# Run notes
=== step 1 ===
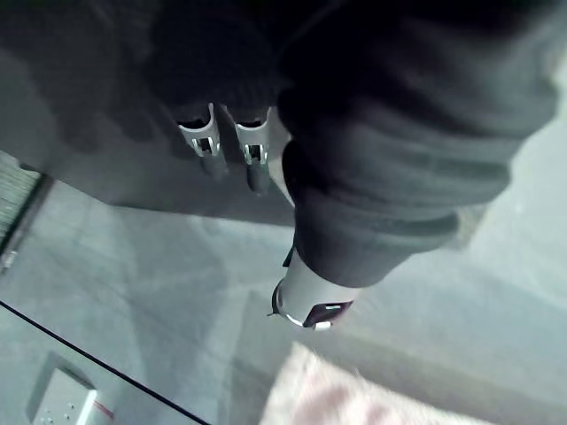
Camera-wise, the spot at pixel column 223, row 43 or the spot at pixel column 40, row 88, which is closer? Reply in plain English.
In the depth comparison of the spot at pixel column 223, row 43 and the spot at pixel column 40, row 88, the closer one is the spot at pixel column 223, row 43.
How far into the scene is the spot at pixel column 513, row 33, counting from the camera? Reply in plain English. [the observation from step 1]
The spot at pixel column 513, row 33 lies at roughly 4.7 cm from the camera.
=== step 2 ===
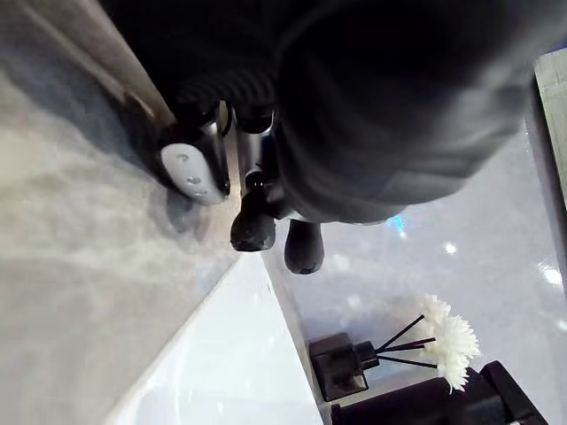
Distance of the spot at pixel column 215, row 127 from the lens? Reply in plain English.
Seen from the camera, the spot at pixel column 215, row 127 lies at a depth of 9.1 cm.
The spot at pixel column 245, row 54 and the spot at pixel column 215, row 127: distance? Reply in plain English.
distance from the spot at pixel column 245, row 54 to the spot at pixel column 215, row 127 is roughly 3.4 cm
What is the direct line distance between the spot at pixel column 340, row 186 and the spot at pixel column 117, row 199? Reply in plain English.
The actual distance between the spot at pixel column 340, row 186 and the spot at pixel column 117, row 199 is close to 6.1 cm.
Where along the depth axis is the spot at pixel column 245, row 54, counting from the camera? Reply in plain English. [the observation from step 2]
The photo places the spot at pixel column 245, row 54 at a depth of 6.2 cm.
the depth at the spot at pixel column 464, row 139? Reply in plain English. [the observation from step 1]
The spot at pixel column 464, row 139 lies at roughly 6.2 cm from the camera.
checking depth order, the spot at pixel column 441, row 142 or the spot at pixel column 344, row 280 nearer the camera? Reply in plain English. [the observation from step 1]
In the depth comparison of the spot at pixel column 441, row 142 and the spot at pixel column 344, row 280, the closer one is the spot at pixel column 441, row 142.
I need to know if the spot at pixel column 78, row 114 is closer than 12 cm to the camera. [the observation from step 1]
no
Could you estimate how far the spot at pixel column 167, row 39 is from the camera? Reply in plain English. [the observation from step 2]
The depth of the spot at pixel column 167, row 39 is 5.9 cm.
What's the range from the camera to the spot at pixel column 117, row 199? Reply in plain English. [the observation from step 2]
The scene depth at the spot at pixel column 117, row 199 is 7.4 cm.
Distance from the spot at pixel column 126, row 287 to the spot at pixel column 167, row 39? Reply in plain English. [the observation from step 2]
The direct distance between the spot at pixel column 167, row 39 and the spot at pixel column 126, row 287 works out to 6.2 cm.
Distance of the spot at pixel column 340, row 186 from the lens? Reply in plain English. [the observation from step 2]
Measured from the camera, the spot at pixel column 340, row 186 is 6.7 cm away.
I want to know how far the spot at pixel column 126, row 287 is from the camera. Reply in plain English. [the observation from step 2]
The distance between the camera and the spot at pixel column 126, row 287 comes out to 7.2 cm.
